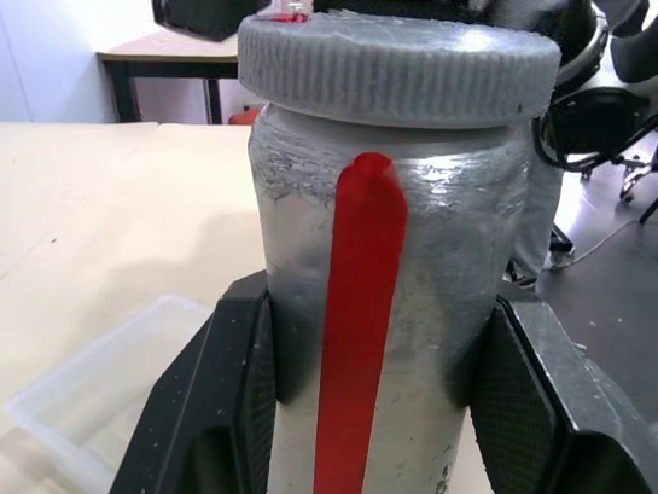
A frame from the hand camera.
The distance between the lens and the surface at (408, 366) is 7.3 cm.
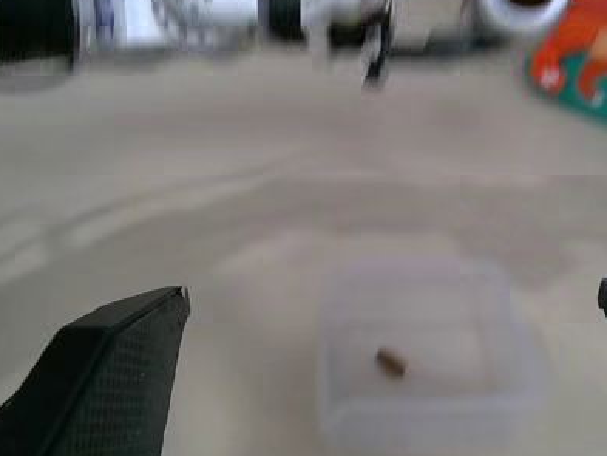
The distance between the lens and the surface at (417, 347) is 35.9 cm.
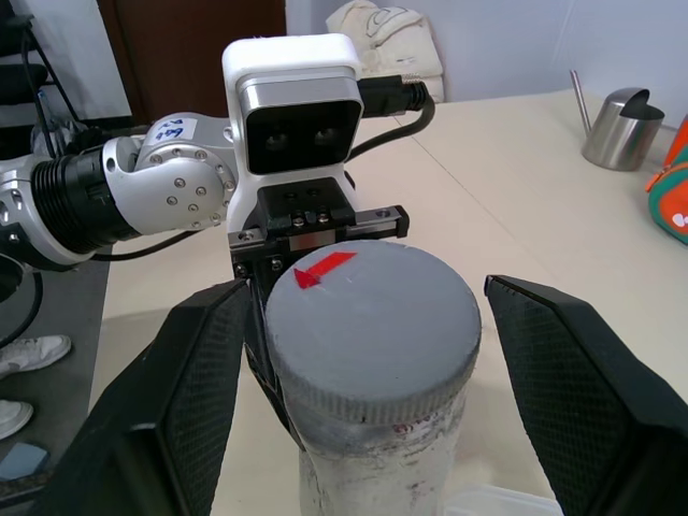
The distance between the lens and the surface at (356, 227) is 17.1 cm.
